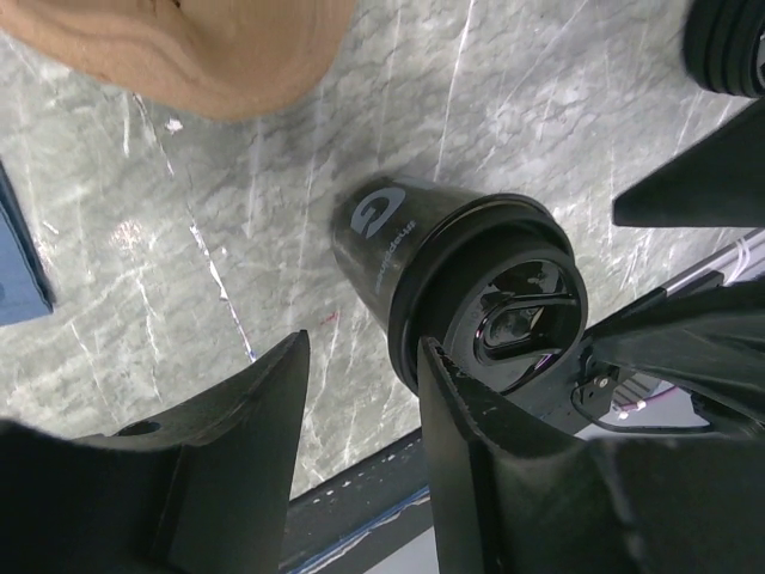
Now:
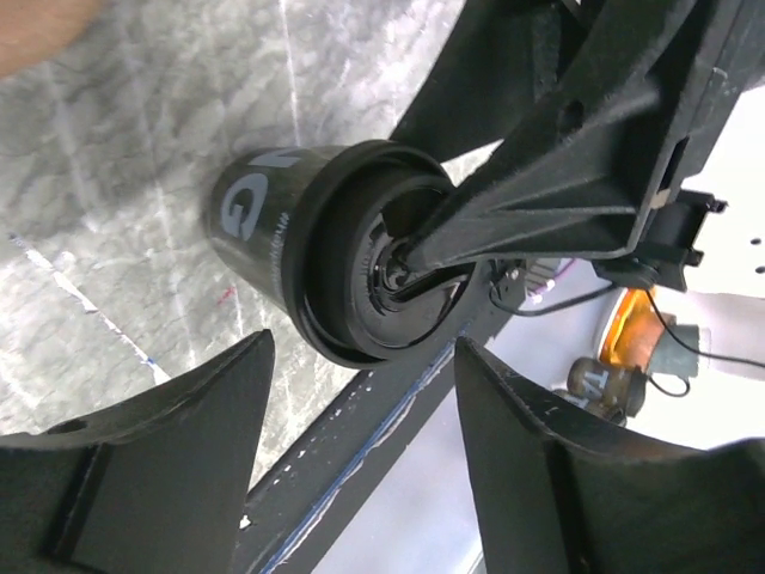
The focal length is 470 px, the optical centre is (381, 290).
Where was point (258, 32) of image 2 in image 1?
[424, 112]
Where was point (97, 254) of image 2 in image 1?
[244, 255]
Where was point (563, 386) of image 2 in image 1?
hidden
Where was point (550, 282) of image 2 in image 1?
[641, 403]
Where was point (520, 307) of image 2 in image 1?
[601, 418]
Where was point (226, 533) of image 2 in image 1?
on the gripper
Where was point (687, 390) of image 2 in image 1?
out of view
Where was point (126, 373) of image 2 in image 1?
[230, 358]
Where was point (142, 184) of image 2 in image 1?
[295, 210]
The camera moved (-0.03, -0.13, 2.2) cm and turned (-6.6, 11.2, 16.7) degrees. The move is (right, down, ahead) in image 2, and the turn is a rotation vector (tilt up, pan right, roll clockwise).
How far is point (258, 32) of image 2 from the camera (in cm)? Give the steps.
Match in image 1: (424, 112)
Lens distortion: small
Corrected for the turn = (424, 112) rotated by (6.6, -11.2, -16.7) degrees = (268, 53)
Parallax in y = 53 − 32 = 21 px
Pixels from centre = 53 − 290 = -237 px
Depth = (focal length × move down − pixels from centre × move ahead) / parallax = (470 × (-0.13) − (-237) × 2.2) / 21 = (-61.1 − (-521.4)) / 21 = 460.3 / 21 = 21.9 cm
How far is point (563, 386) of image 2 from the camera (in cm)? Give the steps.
Match in image 1: hidden, so can't triangulate
Depth ≈ 75.5 cm
